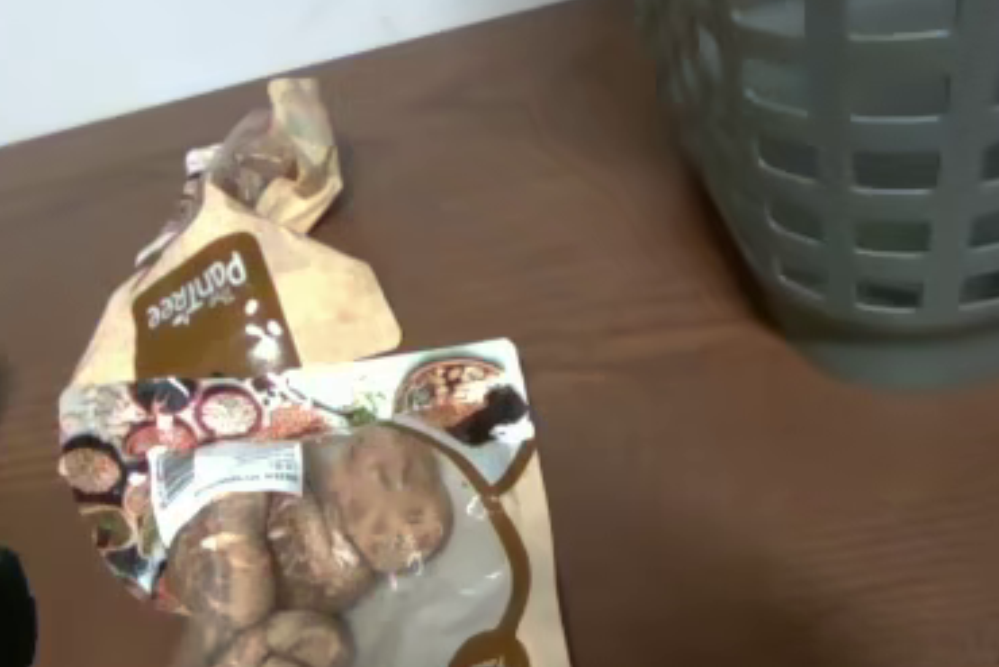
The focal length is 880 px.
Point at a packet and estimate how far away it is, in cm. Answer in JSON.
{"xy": [346, 514], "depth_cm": 26.4}
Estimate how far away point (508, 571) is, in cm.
26.6
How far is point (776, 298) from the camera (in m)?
0.291
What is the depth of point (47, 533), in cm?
34.0
